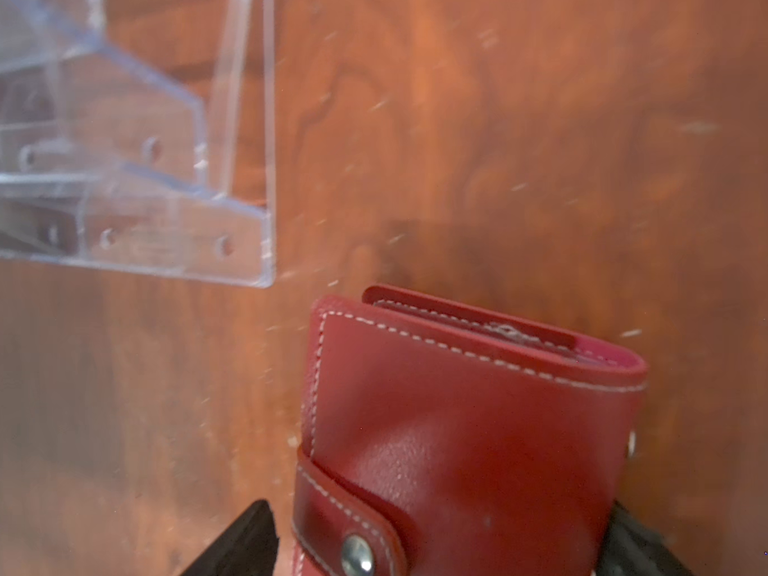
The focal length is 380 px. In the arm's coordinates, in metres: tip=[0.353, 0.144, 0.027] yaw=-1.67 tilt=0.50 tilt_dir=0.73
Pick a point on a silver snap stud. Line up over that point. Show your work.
Silver snap stud: pixel (357, 557)
Going straight down, the gripper lands at: (426, 520)
Error right in the image: about -0.010 m
Error up in the image: about 0.000 m
Image right, in the arm's axes = (cos(yaw), sin(yaw)) = (cos(-1.67), sin(-1.67)) = (-0.099, -0.995)
Image up, in the arm's axes = (-sin(yaw), cos(yaw)) = (0.995, -0.099)
Move = error right * image right + error up * image up = -0.010 * (-0.099, -0.995) + 0.000 * (0.995, -0.099) = (0.001, 0.010) m
Goal = tip + move = (0.353, 0.144) + (0.001, 0.010) = (0.354, 0.154) m
Length of the move = sqrt(0.001^2 + 0.010^2) = 0.010 m
Lined up before moving (within 0.02 m)? 0.010 < 0.02, so yes
